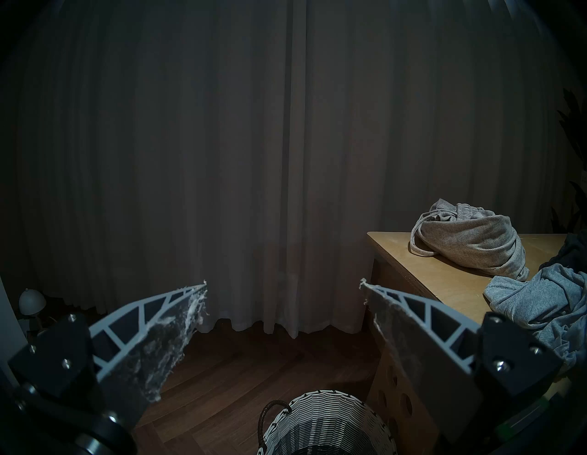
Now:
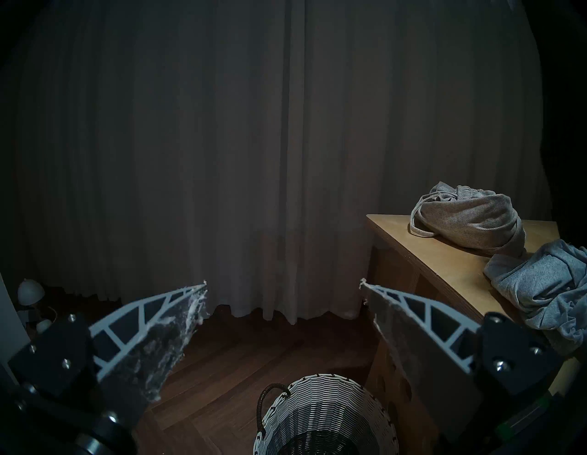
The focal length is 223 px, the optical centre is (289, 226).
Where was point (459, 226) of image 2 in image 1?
[458, 246]
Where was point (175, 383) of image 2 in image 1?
[176, 396]
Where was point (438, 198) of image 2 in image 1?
[437, 217]
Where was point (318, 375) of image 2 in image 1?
[320, 392]
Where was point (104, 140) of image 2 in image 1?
[107, 152]
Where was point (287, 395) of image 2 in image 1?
[288, 411]
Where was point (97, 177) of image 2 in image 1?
[100, 189]
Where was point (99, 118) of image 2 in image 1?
[102, 131]
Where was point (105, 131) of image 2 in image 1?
[108, 144]
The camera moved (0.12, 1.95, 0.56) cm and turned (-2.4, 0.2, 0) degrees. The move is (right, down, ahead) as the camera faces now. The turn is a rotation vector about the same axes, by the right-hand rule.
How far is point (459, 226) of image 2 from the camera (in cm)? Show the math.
Same point in image 1: (458, 246)
Lens distortion: too large to triangulate
Depth ≈ 34.7 cm
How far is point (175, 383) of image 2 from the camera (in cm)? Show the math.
Same point in image 1: (176, 396)
Lens distortion: too large to triangulate
Depth ≈ 81.6 cm
